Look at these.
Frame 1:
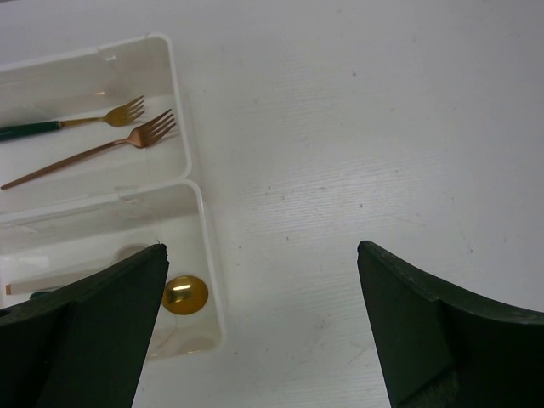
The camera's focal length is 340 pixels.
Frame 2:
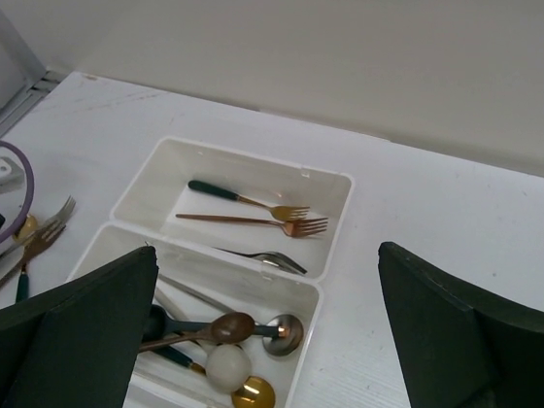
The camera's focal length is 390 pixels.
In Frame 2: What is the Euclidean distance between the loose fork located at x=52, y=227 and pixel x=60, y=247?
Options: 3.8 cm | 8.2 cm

3.8 cm

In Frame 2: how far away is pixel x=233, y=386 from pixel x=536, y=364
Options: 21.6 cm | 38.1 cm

38.1 cm

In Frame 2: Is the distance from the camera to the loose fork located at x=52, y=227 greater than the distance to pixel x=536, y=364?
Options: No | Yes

Yes

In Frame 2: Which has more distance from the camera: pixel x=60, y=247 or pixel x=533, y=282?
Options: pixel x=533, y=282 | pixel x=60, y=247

pixel x=60, y=247

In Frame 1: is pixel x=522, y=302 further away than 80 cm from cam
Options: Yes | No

No

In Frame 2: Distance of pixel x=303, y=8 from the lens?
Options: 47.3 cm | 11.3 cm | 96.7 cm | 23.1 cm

47.3 cm

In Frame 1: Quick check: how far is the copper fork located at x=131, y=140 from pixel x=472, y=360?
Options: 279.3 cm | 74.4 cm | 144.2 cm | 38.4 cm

38.4 cm

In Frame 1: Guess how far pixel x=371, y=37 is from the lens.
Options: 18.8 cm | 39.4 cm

39.4 cm

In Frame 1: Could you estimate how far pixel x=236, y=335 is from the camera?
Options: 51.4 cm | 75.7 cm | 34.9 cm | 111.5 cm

34.9 cm

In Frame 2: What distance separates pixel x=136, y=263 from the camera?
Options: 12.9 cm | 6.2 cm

12.9 cm

